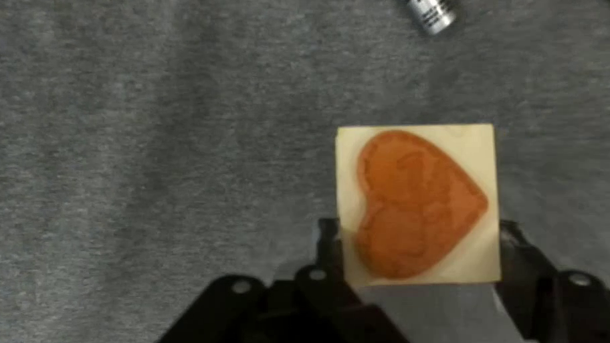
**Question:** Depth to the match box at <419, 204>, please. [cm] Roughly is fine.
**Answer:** 15 centimetres.

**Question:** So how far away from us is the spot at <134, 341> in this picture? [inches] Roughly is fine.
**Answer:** About 10 inches.

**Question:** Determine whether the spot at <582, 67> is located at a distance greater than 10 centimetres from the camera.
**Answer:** yes

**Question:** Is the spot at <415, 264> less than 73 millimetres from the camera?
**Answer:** no

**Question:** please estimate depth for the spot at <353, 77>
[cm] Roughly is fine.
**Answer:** Depth: 22 centimetres.

